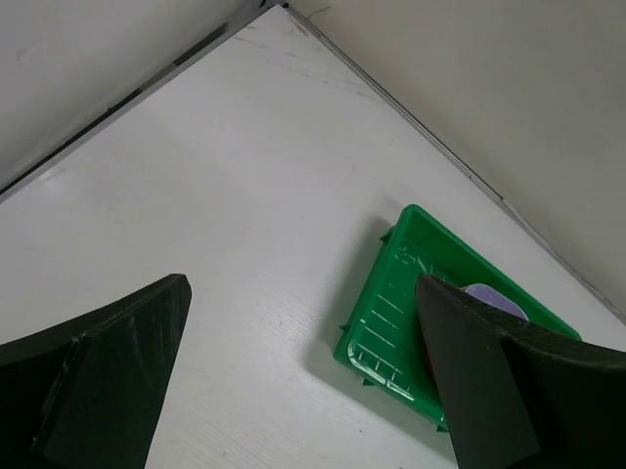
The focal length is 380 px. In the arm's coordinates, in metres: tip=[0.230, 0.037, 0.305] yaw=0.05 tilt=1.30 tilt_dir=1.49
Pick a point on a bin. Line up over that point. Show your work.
Bin: at (391, 313)
Where the gripper would land: (191, 352)
Error right in the picture ≈ 0.259 m
Error up in the picture ≈ 0.062 m
Picture right, in the arm's axes = (cos(yaw), sin(yaw)) = (cos(0.05), sin(0.05)) = (0.999, 0.050)
Picture up, in the arm's axes = (-sin(yaw), cos(yaw)) = (-0.050, 0.999)
Move = error right × picture right + error up × picture up = 0.259 × (0.999, 0.050) + 0.062 × (-0.050, 0.999) = (0.256, 0.075) m
Target = tip + move = (0.230, 0.037) + (0.256, 0.075) = (0.486, 0.112) m
Distance to move = √(0.256² + 0.075²) = 0.267 m
Lined up before the move (within 0.02 m)? 0.267 ≥ 0.02, so no
